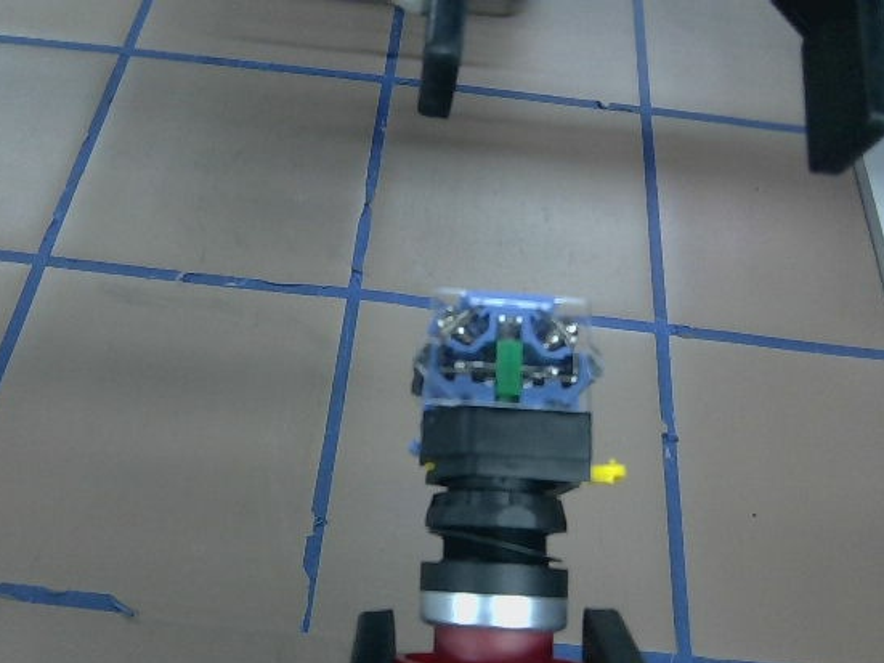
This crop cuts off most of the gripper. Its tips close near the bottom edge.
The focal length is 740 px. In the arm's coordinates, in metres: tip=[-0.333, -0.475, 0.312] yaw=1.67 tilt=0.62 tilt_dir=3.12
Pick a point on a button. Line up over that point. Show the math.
Button: pixel (502, 466)
Spot straight below the gripper: (487, 655)
Offset right in the picture ≈ -0.001 m
Offset up in the picture ≈ 0.026 m
Picture right, in the arm's axes = (cos(yaw), sin(yaw)) = (cos(1.67), sin(1.67)) = (-0.099, 0.995)
Picture up, in the arm's axes = (-sin(yaw), cos(yaw)) = (-0.995, -0.099)
Move = offset right · picture right + offset up · picture up = -0.001 · (-0.099, 0.995) + 0.026 · (-0.995, -0.099) = (-0.026, -0.004) m
Goal = tip + move = (-0.333, -0.475) + (-0.026, -0.004) = (-0.359, -0.479) m
Length of the move = √((-0.026)² + (-0.004)²) = 0.026 m
Lined up already (within 0.02 m)? 0.026 ≥ 0.02, so no
